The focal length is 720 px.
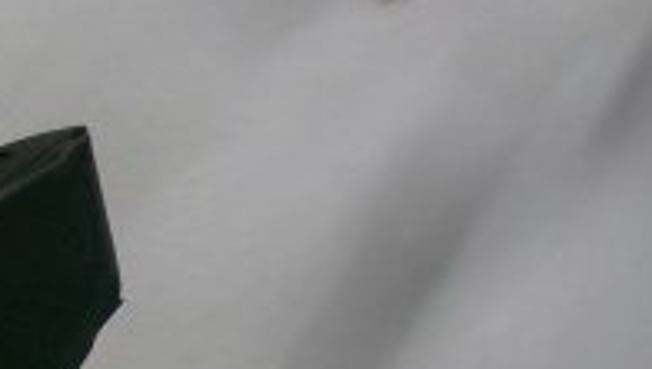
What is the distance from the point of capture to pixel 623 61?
0.693 feet

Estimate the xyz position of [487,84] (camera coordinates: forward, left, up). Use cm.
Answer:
(20.4, -4.6, 2.8)

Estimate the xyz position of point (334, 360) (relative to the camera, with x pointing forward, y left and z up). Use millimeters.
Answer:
(166, -2, -41)

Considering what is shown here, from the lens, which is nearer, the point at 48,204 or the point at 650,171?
the point at 48,204

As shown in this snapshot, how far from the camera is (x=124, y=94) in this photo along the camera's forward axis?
19.7 cm

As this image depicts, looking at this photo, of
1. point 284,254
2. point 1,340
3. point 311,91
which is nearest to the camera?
point 1,340

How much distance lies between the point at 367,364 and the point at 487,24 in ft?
0.356

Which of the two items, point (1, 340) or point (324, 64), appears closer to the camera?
point (1, 340)

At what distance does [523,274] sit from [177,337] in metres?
0.085

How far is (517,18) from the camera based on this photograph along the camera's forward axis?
216 mm

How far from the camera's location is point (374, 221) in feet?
0.601

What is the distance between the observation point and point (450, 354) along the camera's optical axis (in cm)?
16.8

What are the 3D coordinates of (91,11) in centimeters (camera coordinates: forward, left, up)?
(20.8, 6.3, 4.7)

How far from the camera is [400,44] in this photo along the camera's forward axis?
20.9cm

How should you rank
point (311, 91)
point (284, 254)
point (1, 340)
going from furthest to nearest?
point (311, 91) → point (284, 254) → point (1, 340)

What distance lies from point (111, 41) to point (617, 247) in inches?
5.74

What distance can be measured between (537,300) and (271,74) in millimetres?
93

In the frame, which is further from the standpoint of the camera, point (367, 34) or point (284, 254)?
point (367, 34)

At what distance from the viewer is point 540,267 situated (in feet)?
0.587

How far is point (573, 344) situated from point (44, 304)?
5.12 inches

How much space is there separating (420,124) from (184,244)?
2.74 inches

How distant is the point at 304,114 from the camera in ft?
0.645

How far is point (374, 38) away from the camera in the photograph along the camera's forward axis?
21.0 centimetres
